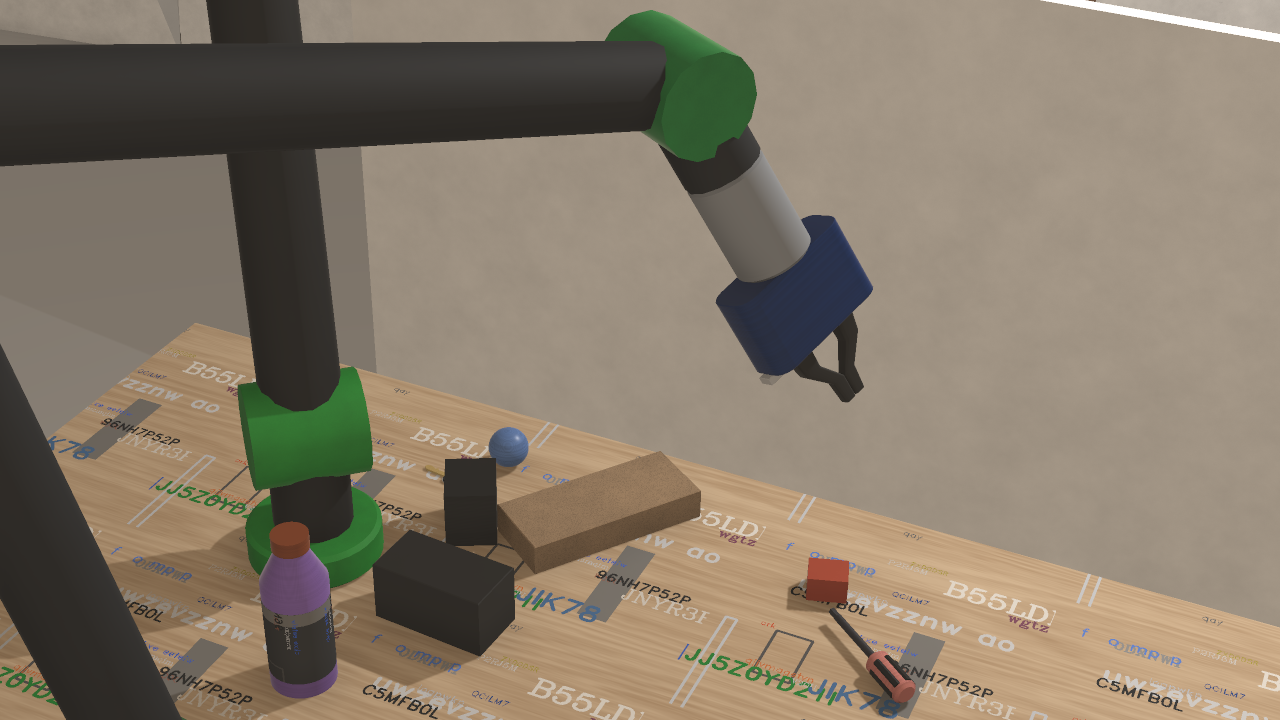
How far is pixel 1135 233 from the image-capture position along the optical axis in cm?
183.9

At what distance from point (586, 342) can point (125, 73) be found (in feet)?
4.238

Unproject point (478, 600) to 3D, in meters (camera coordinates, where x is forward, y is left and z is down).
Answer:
(1.498, 0.131, 0.194)

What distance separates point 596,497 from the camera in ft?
5.447

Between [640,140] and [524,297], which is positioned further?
[524,297]

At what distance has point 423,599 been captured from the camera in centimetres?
152.4

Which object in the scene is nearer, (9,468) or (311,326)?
(9,468)

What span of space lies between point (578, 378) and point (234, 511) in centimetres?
64.0

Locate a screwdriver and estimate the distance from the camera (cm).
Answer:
(881, 666), 149.3 cm

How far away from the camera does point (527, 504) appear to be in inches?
64.95

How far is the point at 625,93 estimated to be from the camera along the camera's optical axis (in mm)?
1183

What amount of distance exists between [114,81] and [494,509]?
2.494 ft

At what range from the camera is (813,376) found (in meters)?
1.341

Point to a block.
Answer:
(827, 580)

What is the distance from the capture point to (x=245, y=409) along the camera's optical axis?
1517 millimetres

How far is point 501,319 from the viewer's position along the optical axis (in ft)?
7.365

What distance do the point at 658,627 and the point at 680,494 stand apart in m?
0.151

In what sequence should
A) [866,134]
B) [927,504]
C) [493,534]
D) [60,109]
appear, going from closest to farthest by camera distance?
[60,109] < [493,534] < [866,134] < [927,504]

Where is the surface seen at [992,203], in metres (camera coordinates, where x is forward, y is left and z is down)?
(1.889, -0.360, -0.160)
